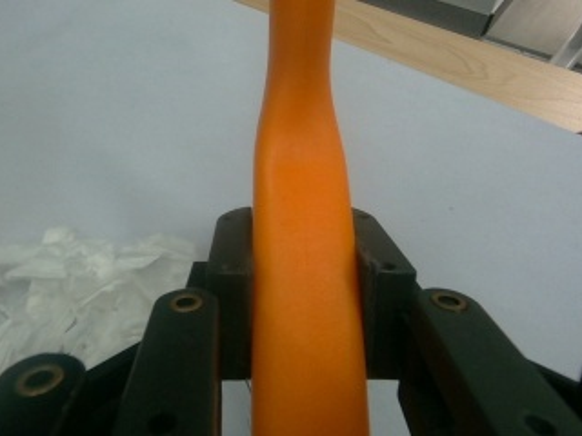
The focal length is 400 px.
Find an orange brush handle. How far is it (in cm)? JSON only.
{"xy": [310, 402], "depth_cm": 7.0}
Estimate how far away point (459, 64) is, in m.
0.313
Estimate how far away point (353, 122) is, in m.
0.250
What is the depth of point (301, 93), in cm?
10.5
